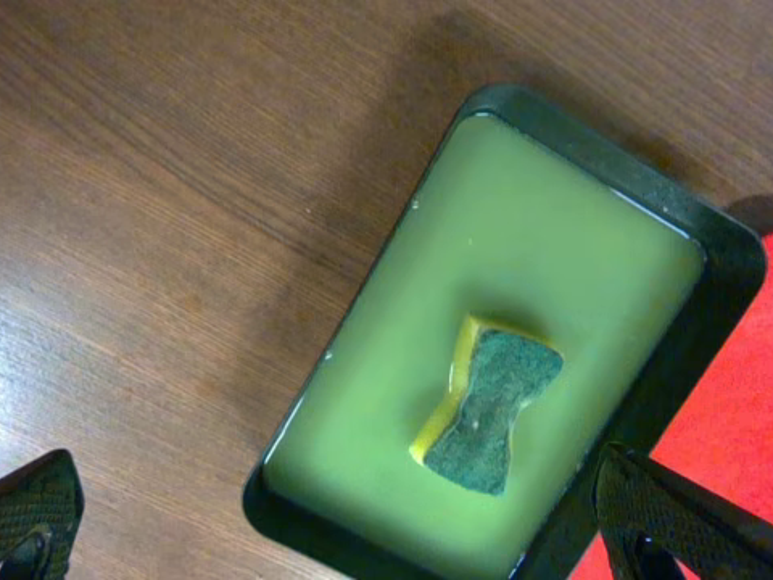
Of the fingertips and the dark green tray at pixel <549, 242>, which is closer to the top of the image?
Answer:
the dark green tray at pixel <549, 242>
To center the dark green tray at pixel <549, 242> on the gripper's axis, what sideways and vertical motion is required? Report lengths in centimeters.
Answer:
12.3 centimeters right and 3.7 centimeters down
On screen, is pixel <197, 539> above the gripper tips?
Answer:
no
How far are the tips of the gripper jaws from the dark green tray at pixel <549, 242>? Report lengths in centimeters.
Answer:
25.2 centimeters
